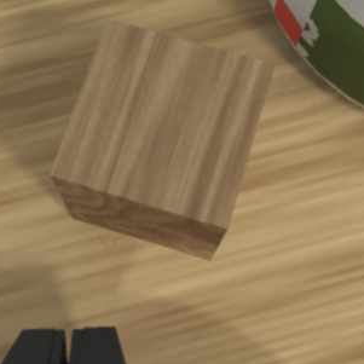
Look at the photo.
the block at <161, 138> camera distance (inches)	3
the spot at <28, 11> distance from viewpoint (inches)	5
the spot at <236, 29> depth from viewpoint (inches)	5
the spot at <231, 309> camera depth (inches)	4
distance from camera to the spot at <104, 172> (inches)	3
